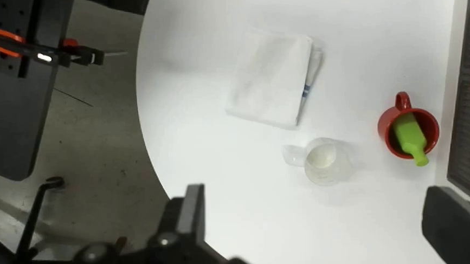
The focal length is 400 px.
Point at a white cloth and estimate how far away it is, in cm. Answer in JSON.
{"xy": [264, 100], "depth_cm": 82.0}
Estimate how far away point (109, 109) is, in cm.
200.9
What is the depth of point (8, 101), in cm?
64.2
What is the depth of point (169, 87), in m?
0.841
